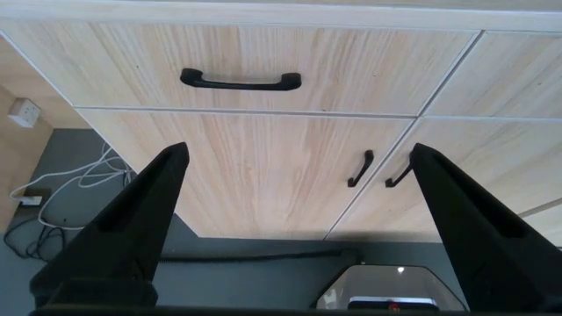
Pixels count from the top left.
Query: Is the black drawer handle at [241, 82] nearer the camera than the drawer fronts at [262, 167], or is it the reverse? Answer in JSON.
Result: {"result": "black drawer handle"}
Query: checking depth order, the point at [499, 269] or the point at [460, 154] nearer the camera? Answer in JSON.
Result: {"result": "point at [499, 269]"}
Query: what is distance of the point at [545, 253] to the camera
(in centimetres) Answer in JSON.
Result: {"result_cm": 7.8}
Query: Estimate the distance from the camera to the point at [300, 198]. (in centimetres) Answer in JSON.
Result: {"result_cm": 65.5}
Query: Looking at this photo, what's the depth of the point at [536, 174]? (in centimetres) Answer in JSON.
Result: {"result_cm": 53.9}
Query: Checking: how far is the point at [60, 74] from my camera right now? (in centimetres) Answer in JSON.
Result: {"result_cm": 32.3}
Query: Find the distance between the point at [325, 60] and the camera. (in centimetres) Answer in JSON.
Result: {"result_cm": 30.0}
